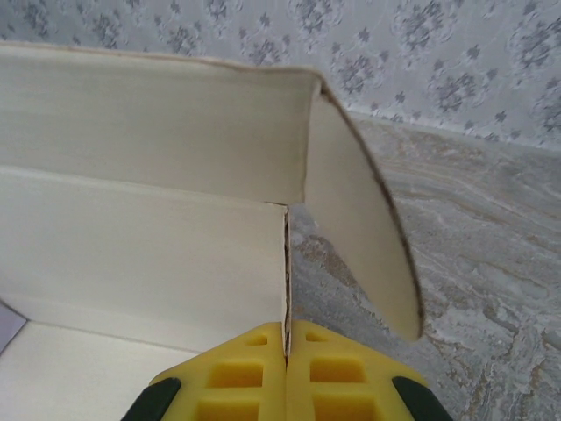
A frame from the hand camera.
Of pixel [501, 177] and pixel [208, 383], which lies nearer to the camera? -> pixel [208, 383]
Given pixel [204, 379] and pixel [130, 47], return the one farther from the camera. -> pixel [130, 47]
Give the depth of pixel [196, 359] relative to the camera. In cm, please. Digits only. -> 7.2
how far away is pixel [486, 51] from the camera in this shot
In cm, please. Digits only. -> 35.1
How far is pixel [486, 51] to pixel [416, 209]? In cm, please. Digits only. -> 18.8
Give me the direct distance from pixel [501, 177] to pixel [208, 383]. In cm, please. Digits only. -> 37.9
